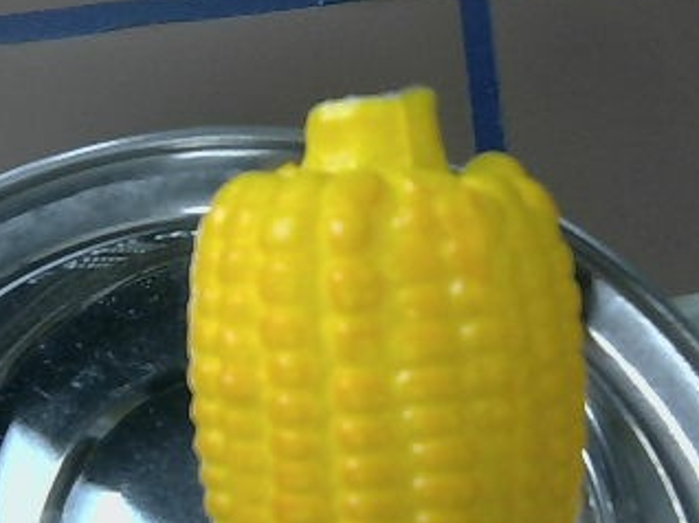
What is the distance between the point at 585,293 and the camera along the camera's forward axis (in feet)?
0.68

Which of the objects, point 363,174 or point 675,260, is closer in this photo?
point 363,174

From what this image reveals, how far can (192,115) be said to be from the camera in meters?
0.33

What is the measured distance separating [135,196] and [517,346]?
108mm

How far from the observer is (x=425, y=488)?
12.3cm

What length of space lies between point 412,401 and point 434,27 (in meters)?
0.23

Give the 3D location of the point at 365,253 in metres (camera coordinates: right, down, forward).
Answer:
(0.002, -0.001, 0.123)

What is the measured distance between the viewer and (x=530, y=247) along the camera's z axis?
13.0 centimetres

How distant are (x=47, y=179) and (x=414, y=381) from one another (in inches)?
4.44

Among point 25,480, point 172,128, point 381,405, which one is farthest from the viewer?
point 172,128

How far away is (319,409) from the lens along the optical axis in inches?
4.85

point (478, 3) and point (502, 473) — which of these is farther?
point (478, 3)

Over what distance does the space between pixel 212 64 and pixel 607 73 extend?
0.424ft

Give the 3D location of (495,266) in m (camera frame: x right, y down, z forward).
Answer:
(0.018, 0.001, 0.126)

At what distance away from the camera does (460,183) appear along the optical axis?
128mm

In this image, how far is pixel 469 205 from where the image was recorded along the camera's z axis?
0.13m

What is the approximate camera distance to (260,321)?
0.411ft

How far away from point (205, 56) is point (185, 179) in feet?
0.44

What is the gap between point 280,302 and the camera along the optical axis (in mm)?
124

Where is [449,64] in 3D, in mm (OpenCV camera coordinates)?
(33, -64, 335)

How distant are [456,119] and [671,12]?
0.258 ft

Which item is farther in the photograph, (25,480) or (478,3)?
(478,3)

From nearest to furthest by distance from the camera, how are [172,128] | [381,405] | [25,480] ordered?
[381,405]
[25,480]
[172,128]
